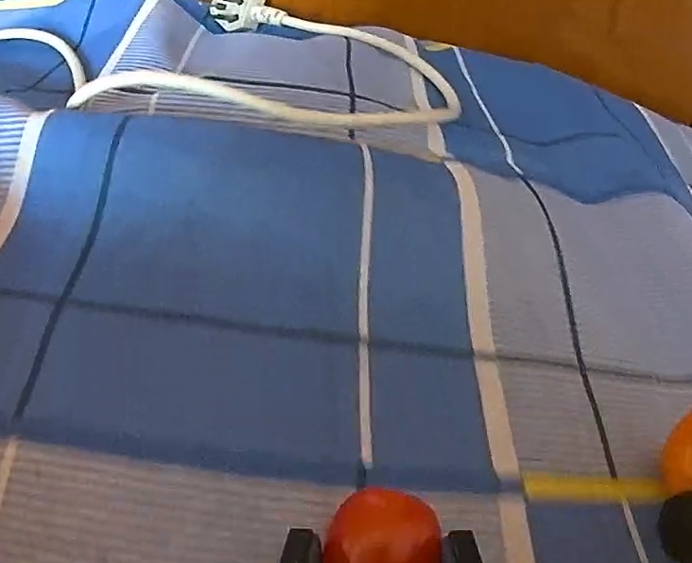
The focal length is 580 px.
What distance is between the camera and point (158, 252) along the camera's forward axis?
7.31 inches

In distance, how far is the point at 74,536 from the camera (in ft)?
0.372

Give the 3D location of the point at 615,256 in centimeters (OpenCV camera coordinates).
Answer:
(11.3, -1.4, 22.8)

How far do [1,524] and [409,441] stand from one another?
108 mm

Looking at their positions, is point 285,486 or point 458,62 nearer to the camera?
point 285,486

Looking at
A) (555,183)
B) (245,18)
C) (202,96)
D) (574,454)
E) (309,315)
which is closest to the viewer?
(574,454)

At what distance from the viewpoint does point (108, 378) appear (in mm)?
148

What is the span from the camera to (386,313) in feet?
0.596

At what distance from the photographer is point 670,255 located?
231 millimetres

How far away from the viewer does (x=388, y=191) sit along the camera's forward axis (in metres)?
0.216

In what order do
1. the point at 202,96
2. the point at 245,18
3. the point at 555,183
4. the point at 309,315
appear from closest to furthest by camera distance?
the point at 309,315 → the point at 202,96 → the point at 555,183 → the point at 245,18

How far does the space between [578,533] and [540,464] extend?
2.3 cm

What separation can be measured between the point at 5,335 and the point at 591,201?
0.248 m

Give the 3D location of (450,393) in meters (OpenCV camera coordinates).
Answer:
(0.030, 0.032, 0.165)

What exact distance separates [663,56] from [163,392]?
1.385 ft

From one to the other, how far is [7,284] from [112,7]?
0.224m

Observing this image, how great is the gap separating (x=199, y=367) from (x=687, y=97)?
1.428ft

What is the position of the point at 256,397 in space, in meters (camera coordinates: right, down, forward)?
(-0.024, 0.031, 0.152)

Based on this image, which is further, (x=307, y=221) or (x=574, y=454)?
(x=307, y=221)

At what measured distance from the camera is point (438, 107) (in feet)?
0.969

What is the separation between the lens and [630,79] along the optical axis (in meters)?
0.393

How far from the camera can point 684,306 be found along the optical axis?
0.692 feet

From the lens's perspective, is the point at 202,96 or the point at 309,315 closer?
the point at 309,315
